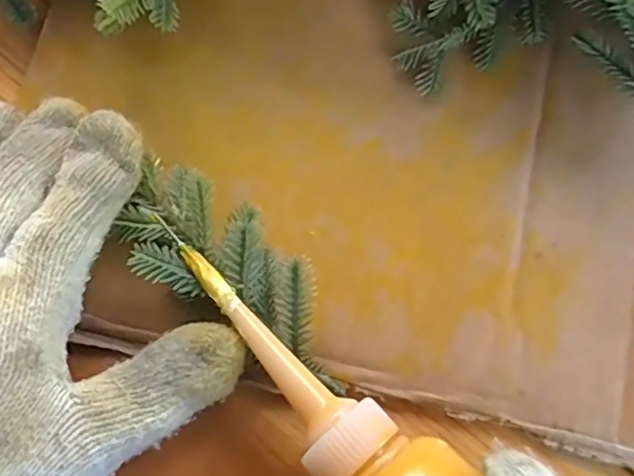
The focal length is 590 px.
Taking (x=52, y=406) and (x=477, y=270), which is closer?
(x=52, y=406)

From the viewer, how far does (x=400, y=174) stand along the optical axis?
0.23 meters

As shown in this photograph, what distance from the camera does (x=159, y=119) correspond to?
233 mm

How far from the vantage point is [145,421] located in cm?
18.9

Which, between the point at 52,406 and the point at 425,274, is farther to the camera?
the point at 425,274

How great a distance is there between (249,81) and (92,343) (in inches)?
4.62

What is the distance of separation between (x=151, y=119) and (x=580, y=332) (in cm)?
18.1

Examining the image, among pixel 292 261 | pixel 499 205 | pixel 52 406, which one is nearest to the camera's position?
pixel 52 406

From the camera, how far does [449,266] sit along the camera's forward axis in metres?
0.22

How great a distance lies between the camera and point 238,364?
0.20m

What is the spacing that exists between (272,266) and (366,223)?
0.04m

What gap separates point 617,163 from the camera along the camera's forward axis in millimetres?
227

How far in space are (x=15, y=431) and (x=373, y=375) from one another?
0.12 metres

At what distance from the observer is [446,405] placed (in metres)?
0.21

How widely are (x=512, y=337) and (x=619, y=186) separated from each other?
7.3 centimetres

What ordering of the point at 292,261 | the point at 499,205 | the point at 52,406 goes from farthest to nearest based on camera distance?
the point at 499,205, the point at 292,261, the point at 52,406

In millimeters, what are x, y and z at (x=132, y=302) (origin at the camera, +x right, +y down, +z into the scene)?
(-69, 24, 219)

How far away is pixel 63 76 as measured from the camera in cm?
23.9

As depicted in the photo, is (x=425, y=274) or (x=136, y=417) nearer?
(x=136, y=417)

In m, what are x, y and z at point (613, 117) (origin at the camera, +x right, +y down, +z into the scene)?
(0.117, -0.047, 0.232)

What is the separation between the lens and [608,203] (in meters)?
0.22

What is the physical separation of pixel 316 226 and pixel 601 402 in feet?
0.39

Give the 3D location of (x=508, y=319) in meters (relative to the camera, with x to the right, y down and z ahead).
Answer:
(0.070, 0.030, 0.215)
